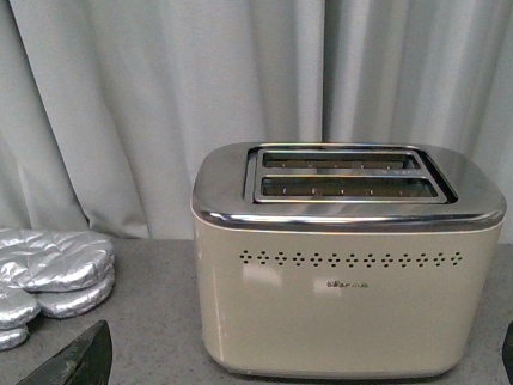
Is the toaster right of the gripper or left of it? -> right
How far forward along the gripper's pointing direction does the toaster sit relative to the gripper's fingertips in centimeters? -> approx. 21.9 cm
